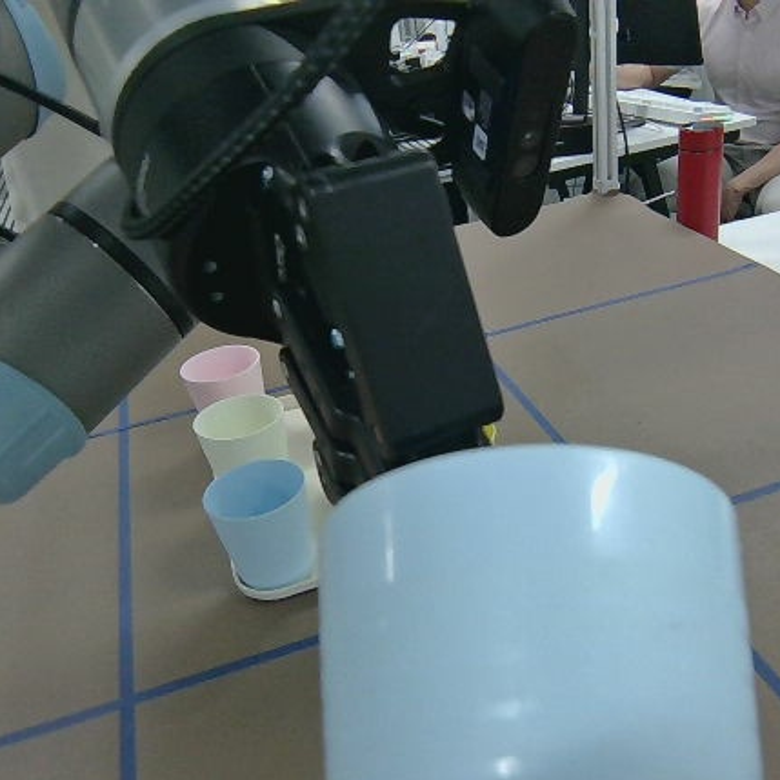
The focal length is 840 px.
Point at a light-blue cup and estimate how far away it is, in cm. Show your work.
Location: (255, 504)
Edge pixels: (245, 464), (287, 590)
Span in the image = √((287 − 245)² + (590 − 464)²) = 133 px
Actual span ≈ 10.4 cm
Distance from the camera = focal length × actual span ÷ span in the image = 840 × 10.4 ÷ 133 = 65.7 cm
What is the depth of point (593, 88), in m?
1.316
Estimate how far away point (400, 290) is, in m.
0.192
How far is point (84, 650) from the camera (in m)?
0.631
